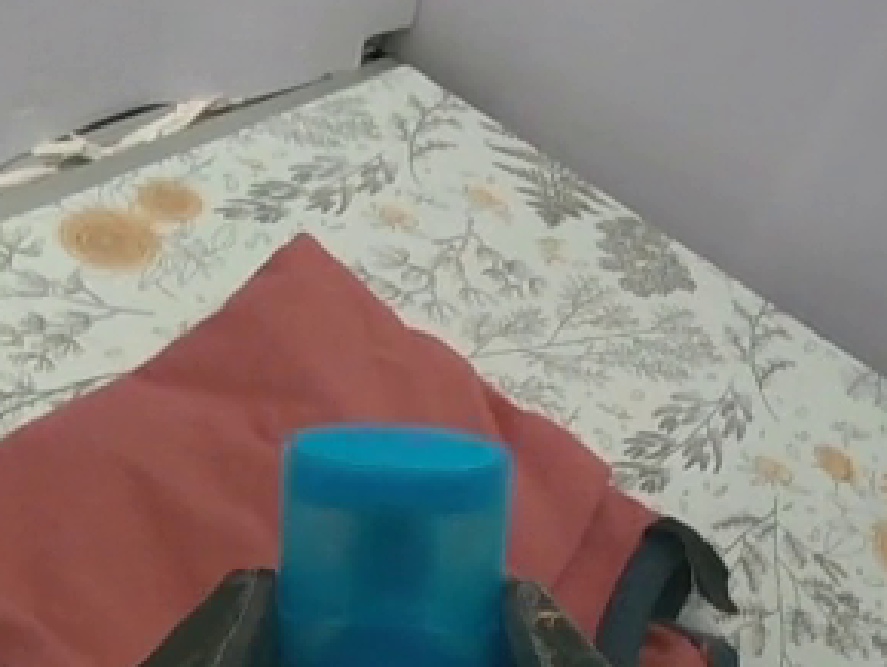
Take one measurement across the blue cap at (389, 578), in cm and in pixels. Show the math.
Physical size: about 2.4 cm
Opposite edges: (279, 572), (499, 584)
Size in pixels = sqrt((499 - 279)^2 + (584 - 572)^2) = 220 px
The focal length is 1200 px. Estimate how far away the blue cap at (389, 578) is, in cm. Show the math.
Distance from the camera = focal length * physical size / size in pixels = 1200 * 2.4 / 220 = 13.1 cm
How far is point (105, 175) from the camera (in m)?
0.52
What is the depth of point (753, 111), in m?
0.61
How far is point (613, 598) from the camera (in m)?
0.39
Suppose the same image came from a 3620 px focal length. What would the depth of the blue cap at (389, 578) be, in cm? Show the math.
Distance from the camera = focal length * physical size / size in pixels = 3620 * 2.4 / 220 = 39.5 cm
